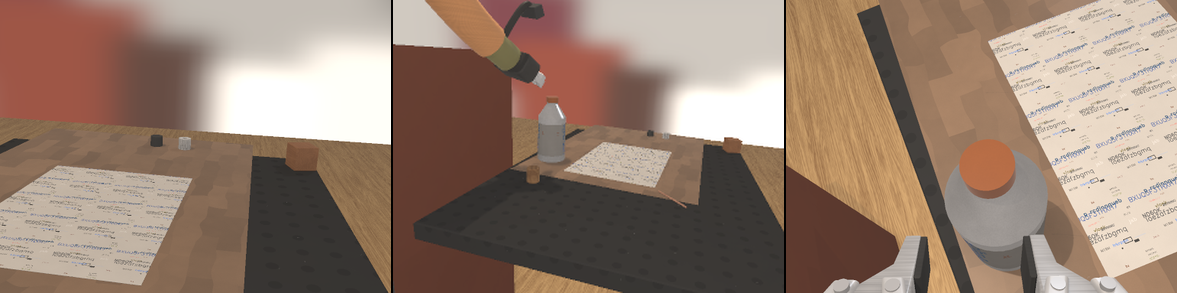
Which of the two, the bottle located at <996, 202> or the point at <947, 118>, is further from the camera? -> The point at <947, 118> is more distant.
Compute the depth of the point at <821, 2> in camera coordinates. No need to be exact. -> Approximately 193 cm.
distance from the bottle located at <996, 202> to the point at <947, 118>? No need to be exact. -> Somewhere around 21 cm.
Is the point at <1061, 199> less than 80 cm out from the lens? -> yes
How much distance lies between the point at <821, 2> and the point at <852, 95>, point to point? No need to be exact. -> ~71 cm
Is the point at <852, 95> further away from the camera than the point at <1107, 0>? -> yes
